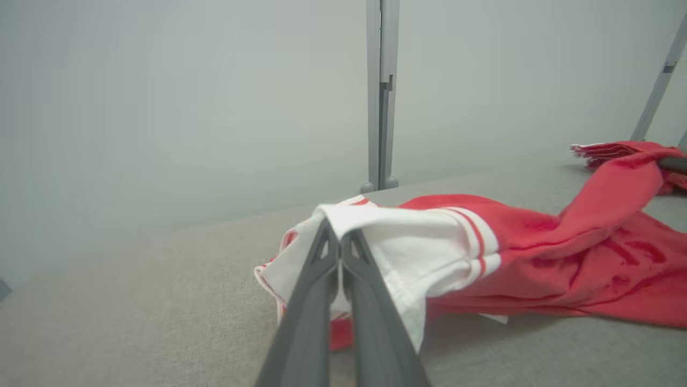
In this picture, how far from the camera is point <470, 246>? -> 0.115 meters.
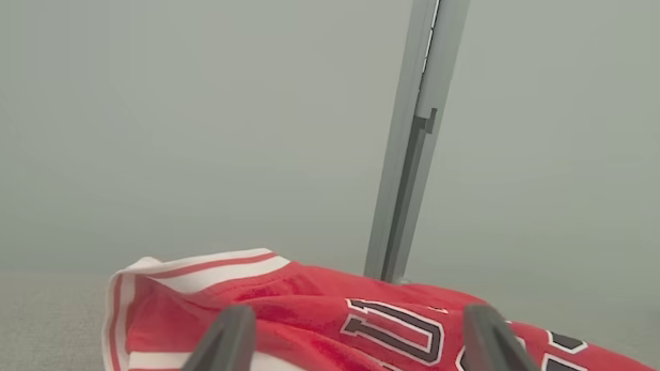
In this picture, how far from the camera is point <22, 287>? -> 0.401 meters.
